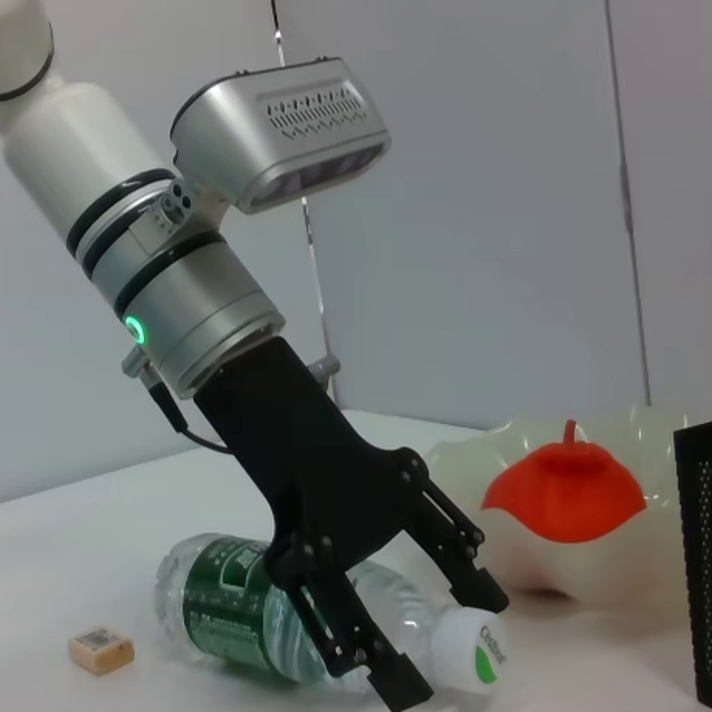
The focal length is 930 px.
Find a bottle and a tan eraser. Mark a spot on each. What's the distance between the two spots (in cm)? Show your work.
Bottle: at (217, 602), depth ≈ 43.8 cm
Tan eraser: at (99, 650), depth ≈ 48.1 cm
Difference across the image ≈ 7.1 cm
Depth difference = 48.1 - 43.8 = 4.3 cm
Distance = √(difference across the image² + depth difference²) = √(7.1² + 4.3²) = 8.3 cm
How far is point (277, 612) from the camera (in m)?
0.41
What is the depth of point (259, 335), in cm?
37.0
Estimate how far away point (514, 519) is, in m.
0.45
